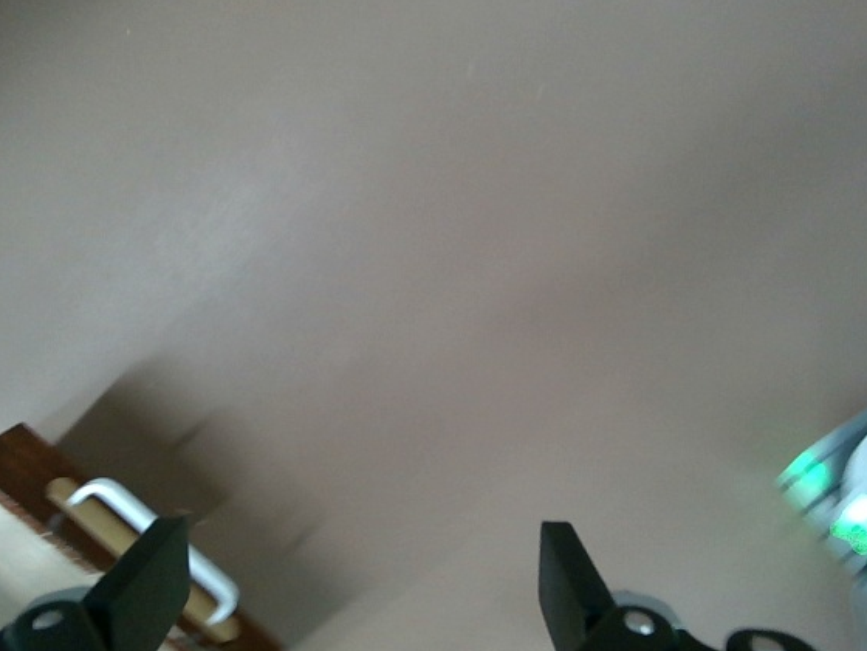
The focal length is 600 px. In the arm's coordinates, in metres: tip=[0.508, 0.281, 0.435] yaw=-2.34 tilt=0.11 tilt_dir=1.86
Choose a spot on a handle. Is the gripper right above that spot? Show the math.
Handle: pixel (118, 498)
Going straight down, the gripper lands at: (417, 285)
Offset right in the picture ≈ -0.247 m
Offset up in the picture ≈ -0.154 m
Picture right, in the arm's axes = (cos(yaw), sin(yaw)) = (cos(-2.34), sin(-2.34)) = (-0.696, -0.718)
Picture up, in the arm's axes = (-sin(yaw), cos(yaw)) = (0.718, -0.696)
Move = offset right × picture right + offset up × picture up = -0.247 × (-0.696, -0.718) + (-0.154) × (0.718, -0.696) = (0.061, 0.285) m
New position = tip + move = (0.508, 0.281) + (0.061, 0.285) = (0.569, 0.566) m
Distance to move = √(0.061² + 0.285²) = 0.291 m
Lined up (within 0.02 m)? 0.291 ≥ 0.02, so no
